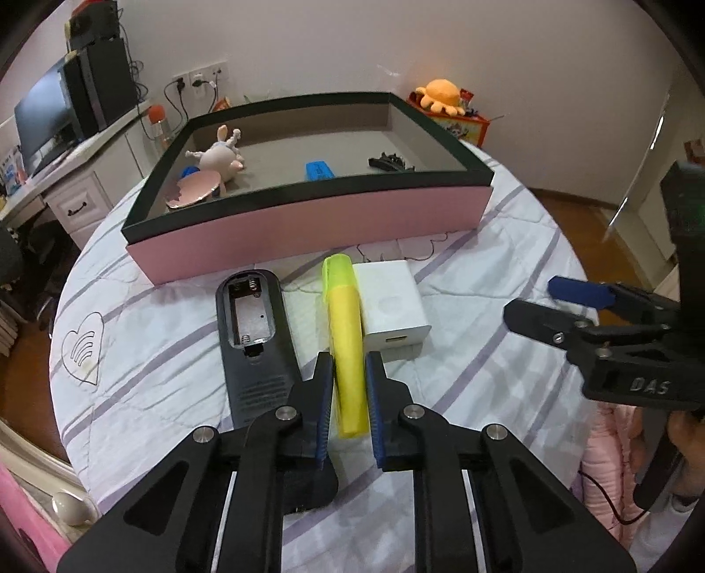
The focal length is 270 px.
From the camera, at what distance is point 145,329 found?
155mm

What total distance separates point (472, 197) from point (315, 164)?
150mm

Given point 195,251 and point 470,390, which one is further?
point 195,251

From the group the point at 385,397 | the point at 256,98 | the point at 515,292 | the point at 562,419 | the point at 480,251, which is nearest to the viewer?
the point at 385,397

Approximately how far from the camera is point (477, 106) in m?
1.01

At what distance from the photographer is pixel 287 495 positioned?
3.87 inches

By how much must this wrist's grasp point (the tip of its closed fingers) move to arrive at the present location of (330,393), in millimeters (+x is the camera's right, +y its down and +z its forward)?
(-5, 3, -37)

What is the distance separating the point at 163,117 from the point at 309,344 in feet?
3.74

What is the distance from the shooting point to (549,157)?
49.65 inches

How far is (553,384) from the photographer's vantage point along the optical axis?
132 millimetres

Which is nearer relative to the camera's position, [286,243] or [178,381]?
[178,381]

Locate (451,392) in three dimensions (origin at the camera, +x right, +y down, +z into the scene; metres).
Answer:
(0.059, 0.058, 0.138)

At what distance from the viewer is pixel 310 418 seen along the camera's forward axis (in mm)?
76

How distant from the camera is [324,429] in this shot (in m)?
0.07

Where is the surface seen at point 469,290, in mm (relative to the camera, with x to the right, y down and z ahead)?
(87, 0, 179)

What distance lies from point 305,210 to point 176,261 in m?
0.10

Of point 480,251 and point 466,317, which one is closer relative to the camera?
point 466,317

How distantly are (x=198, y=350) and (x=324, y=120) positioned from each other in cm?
32.2

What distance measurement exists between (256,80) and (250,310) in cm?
114.4

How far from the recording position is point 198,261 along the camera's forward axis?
0.17m

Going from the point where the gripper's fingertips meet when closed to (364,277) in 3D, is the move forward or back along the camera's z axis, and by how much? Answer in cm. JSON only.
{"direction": "forward", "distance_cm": 3.2}

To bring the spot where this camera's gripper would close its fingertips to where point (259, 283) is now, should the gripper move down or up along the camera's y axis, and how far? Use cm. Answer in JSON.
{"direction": "up", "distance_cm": 3.9}

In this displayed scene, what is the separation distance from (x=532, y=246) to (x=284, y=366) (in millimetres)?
233

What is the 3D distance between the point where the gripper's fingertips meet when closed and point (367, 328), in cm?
2.2

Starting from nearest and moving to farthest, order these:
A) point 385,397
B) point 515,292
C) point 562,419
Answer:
point 385,397, point 562,419, point 515,292

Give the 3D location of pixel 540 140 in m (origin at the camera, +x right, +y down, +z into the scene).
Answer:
(1.202, -0.925, 1.164)

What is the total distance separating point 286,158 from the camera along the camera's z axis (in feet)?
0.92
